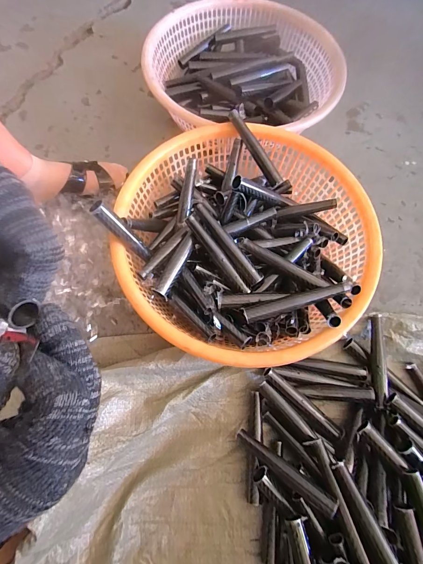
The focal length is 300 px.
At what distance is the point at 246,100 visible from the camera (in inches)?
24.75

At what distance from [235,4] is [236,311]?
0.697m

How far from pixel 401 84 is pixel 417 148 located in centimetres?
21.3

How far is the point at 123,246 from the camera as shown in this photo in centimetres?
45.2

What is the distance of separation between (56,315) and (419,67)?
107.6 centimetres

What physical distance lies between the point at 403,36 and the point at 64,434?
47.39 inches

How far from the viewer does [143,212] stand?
521 mm

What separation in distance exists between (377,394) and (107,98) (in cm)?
83.2

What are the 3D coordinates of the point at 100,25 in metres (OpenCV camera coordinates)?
(-0.302, -0.695, 0.821)

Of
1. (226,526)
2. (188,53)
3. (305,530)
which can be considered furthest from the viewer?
(188,53)

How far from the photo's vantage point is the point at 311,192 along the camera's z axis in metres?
0.566

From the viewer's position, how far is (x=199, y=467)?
44.9 centimetres

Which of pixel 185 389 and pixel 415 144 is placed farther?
pixel 415 144

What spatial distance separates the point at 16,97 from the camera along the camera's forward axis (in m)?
0.710

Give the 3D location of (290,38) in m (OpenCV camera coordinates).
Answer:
(0.181, -0.560, 0.696)

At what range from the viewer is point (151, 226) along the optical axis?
50.4 centimetres

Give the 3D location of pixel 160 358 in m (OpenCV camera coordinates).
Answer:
(-0.076, 0.114, 0.453)

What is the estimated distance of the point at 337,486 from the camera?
1.301 ft

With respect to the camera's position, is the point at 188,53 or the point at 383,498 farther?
the point at 188,53

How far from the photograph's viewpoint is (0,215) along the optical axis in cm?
16.8

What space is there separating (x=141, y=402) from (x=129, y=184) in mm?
335

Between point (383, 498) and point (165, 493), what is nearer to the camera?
point (383, 498)

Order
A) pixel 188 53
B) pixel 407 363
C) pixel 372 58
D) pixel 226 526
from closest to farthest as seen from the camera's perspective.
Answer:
pixel 226 526 → pixel 407 363 → pixel 188 53 → pixel 372 58
